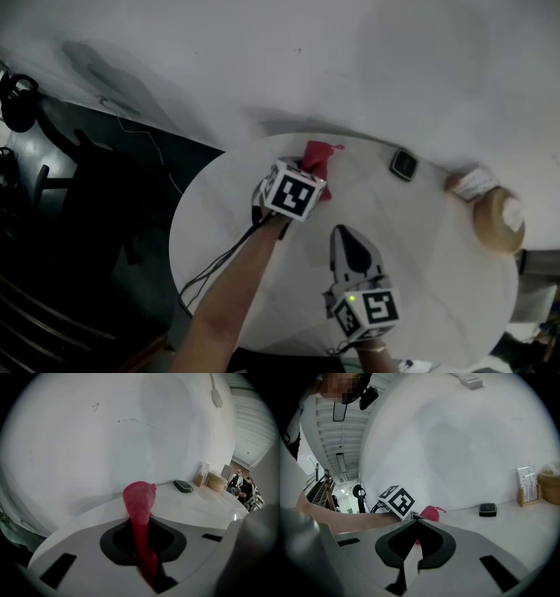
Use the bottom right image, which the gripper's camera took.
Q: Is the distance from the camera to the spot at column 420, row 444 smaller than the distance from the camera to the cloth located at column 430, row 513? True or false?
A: False.
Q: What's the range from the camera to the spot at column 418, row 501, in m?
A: 0.436 meters.
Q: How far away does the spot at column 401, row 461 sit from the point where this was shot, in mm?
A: 446 millimeters.
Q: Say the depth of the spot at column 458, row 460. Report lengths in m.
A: 0.243 meters.
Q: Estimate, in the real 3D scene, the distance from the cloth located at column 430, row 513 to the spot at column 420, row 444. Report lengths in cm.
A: 34.8 centimeters.
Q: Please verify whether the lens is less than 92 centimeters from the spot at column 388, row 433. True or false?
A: True.
